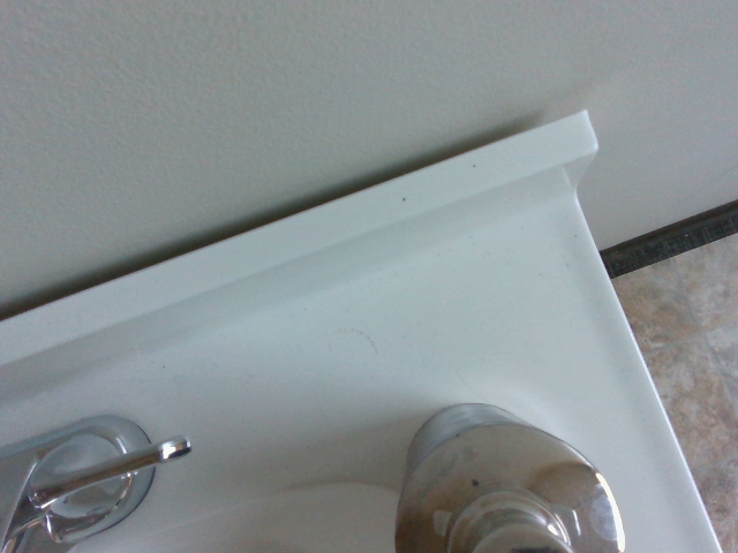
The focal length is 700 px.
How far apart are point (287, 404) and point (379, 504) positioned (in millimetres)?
65

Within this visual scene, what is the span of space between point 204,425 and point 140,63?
0.212 m

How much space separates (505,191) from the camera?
306mm

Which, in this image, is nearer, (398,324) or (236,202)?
(236,202)

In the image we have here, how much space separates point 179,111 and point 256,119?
27mm

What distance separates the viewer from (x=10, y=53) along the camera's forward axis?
0.155 metres

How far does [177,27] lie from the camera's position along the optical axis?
6.51 inches

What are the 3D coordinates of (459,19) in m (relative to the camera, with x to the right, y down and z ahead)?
(0.026, -0.073, 0.204)

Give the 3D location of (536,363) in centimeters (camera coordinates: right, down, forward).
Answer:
(8.1, 4.5, 34.0)

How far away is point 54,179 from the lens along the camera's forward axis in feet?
0.703

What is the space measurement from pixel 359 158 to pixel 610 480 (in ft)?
0.635

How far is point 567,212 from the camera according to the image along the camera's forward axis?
0.348 m

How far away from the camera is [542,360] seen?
34.0cm

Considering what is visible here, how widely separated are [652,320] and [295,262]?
3.324ft

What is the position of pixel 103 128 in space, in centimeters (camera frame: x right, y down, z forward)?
(-7.4, -4.0, 19.6)

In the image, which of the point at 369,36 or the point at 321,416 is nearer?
the point at 369,36

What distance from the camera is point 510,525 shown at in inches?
6.54

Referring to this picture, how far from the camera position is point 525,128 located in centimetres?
31.1

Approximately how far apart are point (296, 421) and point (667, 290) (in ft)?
3.256

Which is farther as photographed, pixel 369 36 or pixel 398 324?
pixel 398 324

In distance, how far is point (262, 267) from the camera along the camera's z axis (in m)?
0.292

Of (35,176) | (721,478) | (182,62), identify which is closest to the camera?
(182,62)

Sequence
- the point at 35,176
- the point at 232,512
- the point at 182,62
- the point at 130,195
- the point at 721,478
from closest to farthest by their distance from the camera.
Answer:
the point at 182,62
the point at 35,176
the point at 130,195
the point at 232,512
the point at 721,478
